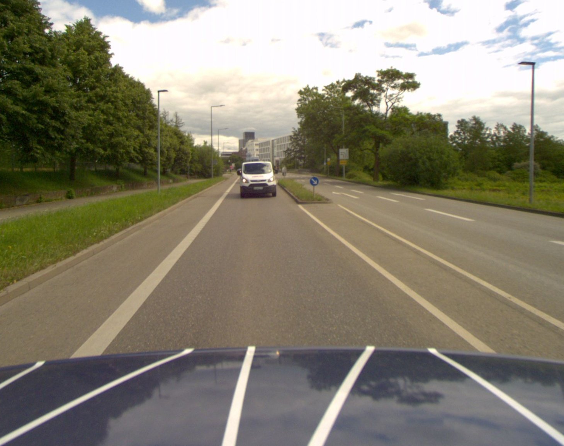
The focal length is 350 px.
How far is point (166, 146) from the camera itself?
34.7 meters

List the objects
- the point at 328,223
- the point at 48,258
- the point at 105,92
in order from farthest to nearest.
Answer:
the point at 105,92, the point at 328,223, the point at 48,258

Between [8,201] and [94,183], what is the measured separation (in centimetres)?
1149

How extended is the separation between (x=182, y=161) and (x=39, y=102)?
3616cm

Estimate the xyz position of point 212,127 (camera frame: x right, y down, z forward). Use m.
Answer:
(-9.61, -13.12, 46.54)

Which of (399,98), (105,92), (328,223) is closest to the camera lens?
(328,223)

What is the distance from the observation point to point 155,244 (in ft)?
26.7

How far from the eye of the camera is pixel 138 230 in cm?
950

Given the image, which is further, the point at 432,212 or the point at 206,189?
the point at 206,189

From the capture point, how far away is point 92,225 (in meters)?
9.12

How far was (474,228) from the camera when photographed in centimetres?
972

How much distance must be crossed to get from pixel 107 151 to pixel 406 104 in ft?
96.9

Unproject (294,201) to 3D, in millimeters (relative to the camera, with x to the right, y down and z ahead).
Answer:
(516, -1017, 16126)

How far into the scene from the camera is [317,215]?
1164 cm

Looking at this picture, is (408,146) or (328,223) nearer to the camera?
(328,223)

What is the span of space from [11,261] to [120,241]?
2548mm

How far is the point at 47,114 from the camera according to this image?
53.2 feet

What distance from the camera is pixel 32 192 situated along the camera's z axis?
64.4 feet

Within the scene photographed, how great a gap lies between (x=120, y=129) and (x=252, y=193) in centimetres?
1339

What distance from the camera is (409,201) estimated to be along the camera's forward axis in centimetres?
1683

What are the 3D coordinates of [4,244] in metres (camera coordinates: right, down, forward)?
(-5.31, 0.43, 6.44)

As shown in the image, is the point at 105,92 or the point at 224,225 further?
the point at 105,92

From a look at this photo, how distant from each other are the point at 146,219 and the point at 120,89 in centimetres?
1712
